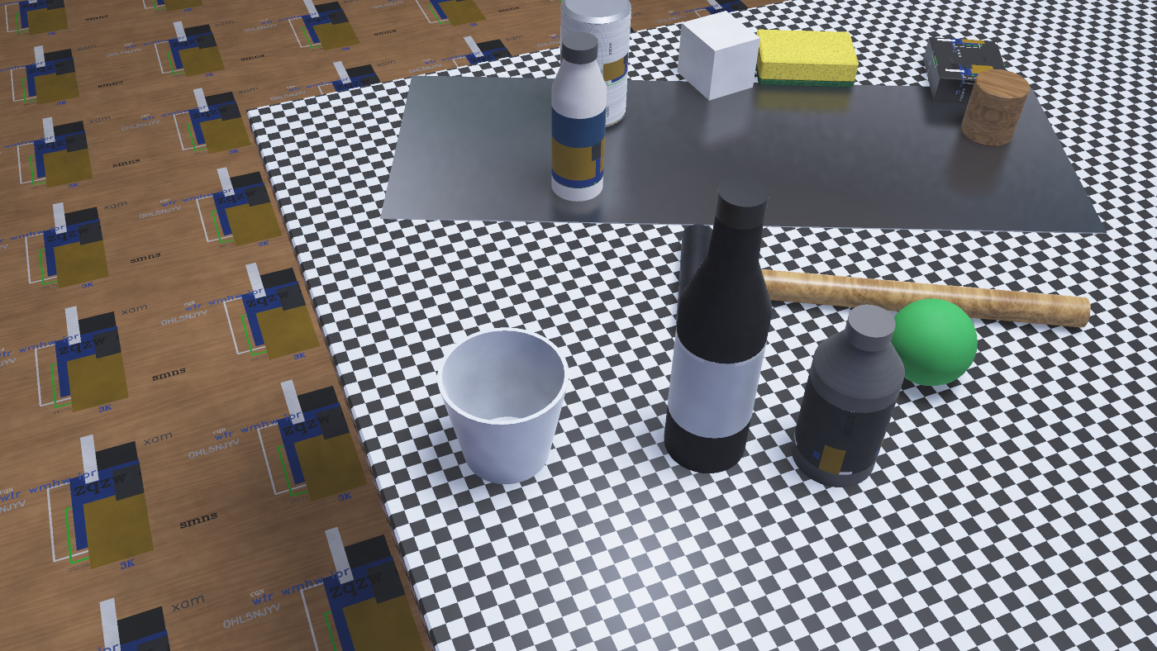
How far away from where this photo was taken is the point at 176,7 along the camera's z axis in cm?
258.5

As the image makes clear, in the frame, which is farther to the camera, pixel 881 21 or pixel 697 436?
pixel 881 21

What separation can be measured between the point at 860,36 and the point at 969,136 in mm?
210

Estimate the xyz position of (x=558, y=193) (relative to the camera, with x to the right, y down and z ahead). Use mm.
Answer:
(-19, -121, 996)

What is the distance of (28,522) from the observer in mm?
1544

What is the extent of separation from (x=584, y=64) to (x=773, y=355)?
28.8cm

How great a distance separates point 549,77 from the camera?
3.749 ft

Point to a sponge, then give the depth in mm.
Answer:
[806, 59], 1120 mm

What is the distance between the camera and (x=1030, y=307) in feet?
2.863

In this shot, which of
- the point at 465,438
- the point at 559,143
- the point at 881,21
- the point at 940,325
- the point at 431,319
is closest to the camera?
the point at 465,438

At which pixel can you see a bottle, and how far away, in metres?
[578, 121], 0.931 metres

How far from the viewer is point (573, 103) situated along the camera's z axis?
36.19 inches

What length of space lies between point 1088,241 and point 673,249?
37.3 centimetres

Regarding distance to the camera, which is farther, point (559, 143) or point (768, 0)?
point (768, 0)

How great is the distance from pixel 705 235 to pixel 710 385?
24.4 centimetres

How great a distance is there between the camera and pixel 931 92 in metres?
1.129

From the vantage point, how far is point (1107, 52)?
1198mm

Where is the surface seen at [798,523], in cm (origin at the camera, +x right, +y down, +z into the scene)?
(15.2, 13.6, 74.6)

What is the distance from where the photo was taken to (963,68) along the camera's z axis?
1.113 meters
